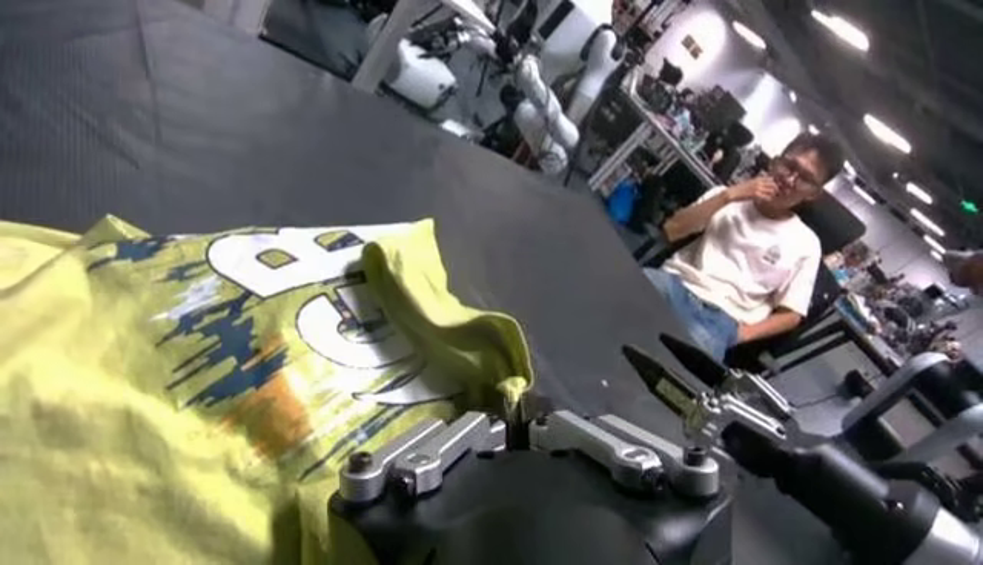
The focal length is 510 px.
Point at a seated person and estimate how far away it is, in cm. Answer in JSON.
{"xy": [751, 254], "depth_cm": 147.7}
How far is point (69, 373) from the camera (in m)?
0.19
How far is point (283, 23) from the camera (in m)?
2.48
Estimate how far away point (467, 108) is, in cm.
355.4
